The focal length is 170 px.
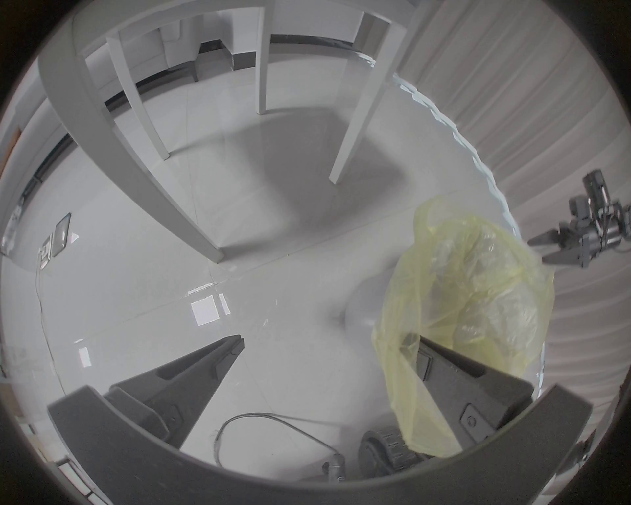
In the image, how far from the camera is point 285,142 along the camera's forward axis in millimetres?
434

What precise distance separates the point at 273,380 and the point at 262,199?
1.241 feet

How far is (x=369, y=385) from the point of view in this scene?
297mm

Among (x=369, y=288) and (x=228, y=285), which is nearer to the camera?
(x=228, y=285)

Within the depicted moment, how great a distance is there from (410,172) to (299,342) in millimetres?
611

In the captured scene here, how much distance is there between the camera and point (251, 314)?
299mm

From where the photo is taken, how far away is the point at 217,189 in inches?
13.99

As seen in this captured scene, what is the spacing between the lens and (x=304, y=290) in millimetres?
334

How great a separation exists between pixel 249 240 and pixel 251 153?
0.836ft

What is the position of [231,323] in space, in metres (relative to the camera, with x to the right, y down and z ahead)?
(-0.157, 0.131, 0.284)

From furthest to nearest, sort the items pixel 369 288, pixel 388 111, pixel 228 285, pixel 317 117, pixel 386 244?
pixel 388 111, pixel 317 117, pixel 386 244, pixel 369 288, pixel 228 285

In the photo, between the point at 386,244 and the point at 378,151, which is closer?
the point at 386,244

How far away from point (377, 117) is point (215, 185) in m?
0.699

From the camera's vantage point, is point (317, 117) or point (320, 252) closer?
point (320, 252)

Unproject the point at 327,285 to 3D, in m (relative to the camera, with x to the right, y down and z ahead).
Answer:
(0.024, 0.066, 0.346)

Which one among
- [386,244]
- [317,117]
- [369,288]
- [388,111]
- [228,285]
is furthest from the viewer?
[388,111]

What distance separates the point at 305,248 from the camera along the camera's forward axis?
1.176ft

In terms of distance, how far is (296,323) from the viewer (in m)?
0.313

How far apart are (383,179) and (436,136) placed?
2.118 ft

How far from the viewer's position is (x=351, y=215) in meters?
0.405

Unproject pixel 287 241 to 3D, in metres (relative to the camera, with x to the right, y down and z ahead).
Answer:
(-0.058, -0.026, 0.355)

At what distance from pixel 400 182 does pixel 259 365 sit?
604 mm

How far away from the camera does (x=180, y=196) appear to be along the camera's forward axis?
1.087ft
